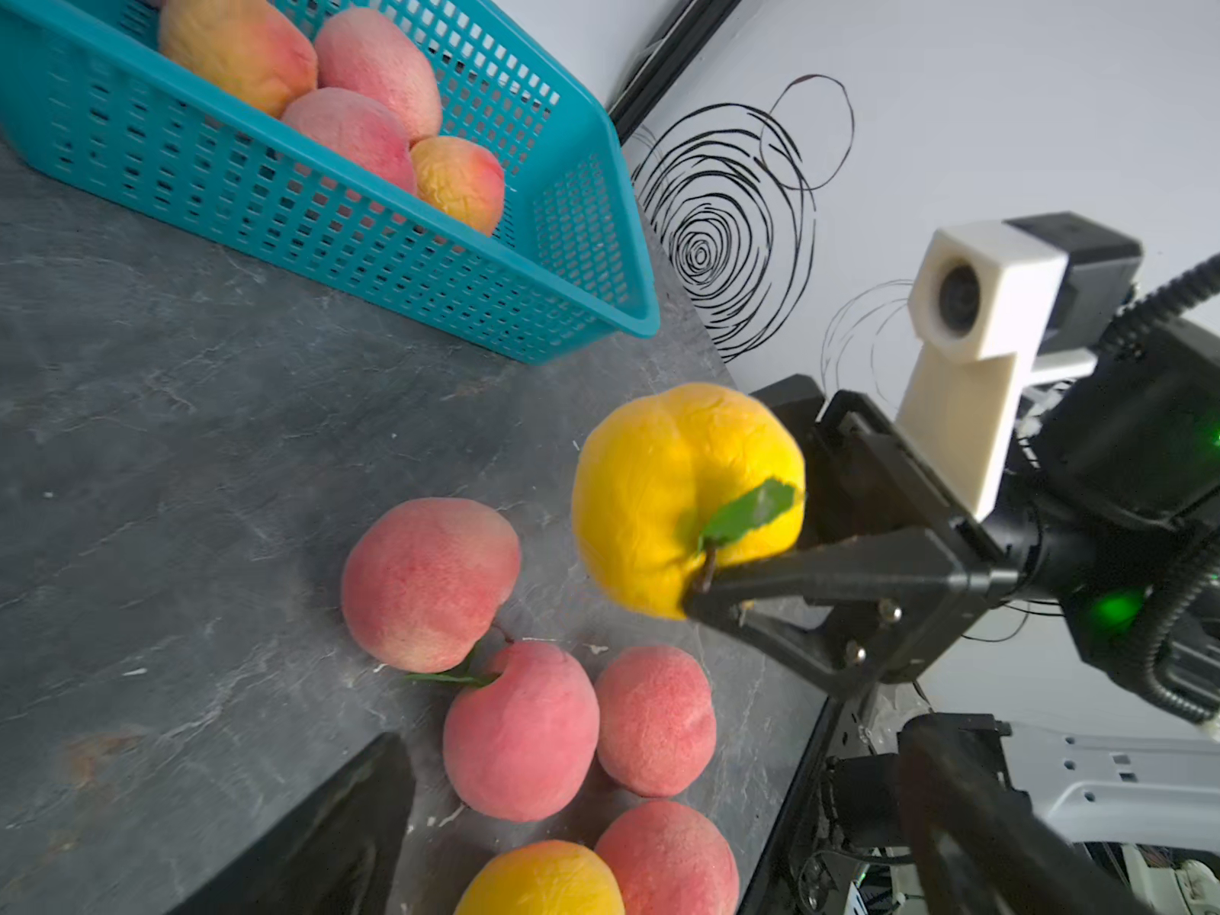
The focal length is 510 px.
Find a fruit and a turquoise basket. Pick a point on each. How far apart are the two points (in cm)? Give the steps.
Fruit: pixel (430, 573), depth ≈ 22.0 cm
Turquoise basket: pixel (110, 119), depth ≈ 20.7 cm
Difference across the image ≈ 21.5 cm
Depth difference = 22.0 − 20.7 = 1.3 cm
Total distance = √(difference across the image² + depth difference²) = √(21.5² + 1.3²) = 21.5 cm
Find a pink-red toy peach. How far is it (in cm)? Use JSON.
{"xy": [374, 62], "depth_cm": 32.6}
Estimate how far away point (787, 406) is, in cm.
21.1
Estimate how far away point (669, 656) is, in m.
0.308
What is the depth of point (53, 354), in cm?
21.2
